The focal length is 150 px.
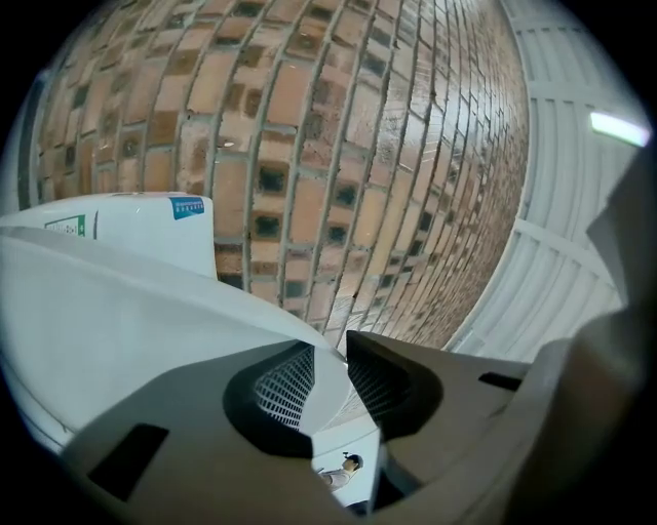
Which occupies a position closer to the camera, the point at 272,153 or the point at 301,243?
the point at 272,153

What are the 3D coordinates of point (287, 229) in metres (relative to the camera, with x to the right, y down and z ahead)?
(-0.070, -0.048, 0.249)

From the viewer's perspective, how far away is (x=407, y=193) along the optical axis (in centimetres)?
30.1

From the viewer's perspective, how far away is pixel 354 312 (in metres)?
0.411

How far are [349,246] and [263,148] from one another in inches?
8.93

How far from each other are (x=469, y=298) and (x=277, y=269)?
1338 mm

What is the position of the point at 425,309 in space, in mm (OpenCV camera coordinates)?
(415, 225, 596)

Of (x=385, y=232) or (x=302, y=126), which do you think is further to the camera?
(x=385, y=232)

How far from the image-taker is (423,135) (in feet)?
0.827

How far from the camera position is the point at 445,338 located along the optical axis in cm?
115.0

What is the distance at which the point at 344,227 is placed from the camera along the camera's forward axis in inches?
11.21

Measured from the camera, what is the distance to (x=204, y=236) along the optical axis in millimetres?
164

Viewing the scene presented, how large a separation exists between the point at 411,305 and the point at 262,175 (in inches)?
23.27

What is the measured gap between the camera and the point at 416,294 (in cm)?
50.0

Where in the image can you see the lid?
[104, 308]

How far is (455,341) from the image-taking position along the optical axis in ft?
4.322

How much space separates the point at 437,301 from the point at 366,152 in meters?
0.705

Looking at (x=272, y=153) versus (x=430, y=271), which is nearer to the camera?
(x=272, y=153)
